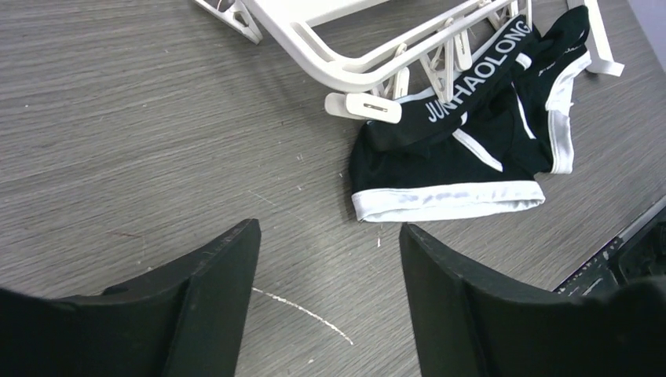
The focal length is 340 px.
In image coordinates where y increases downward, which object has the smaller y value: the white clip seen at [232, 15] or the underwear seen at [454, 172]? the white clip
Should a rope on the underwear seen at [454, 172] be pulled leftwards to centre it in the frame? yes
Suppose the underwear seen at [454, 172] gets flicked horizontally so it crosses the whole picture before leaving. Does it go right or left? left
